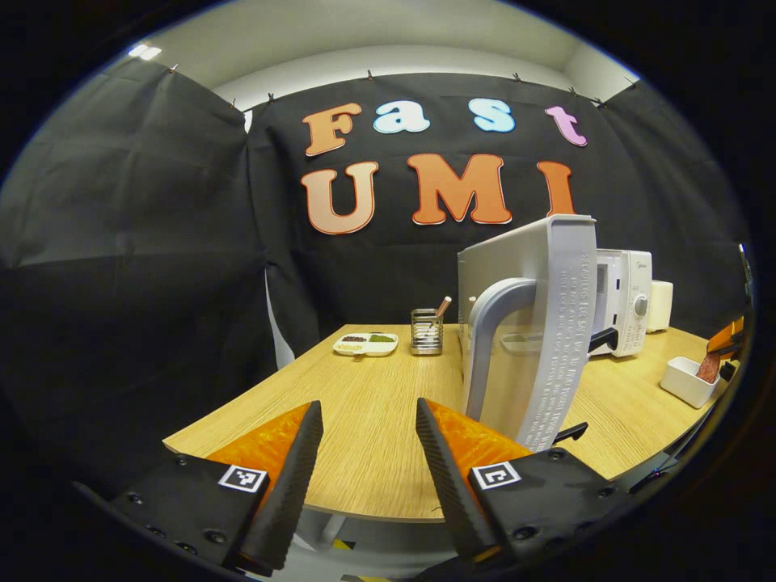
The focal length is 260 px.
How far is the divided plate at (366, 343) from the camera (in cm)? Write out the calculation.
Actual size ≈ 16.8 cm
Opposite edges: (333, 344), (398, 344)
Size in pixels = 398 − 333 = 65 px
Depth = focal length × actual size / size in pixels = 260 × 16.8 / 65 = 67.2 cm
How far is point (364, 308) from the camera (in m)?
1.033
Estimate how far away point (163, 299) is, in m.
0.571
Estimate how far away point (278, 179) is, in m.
1.006
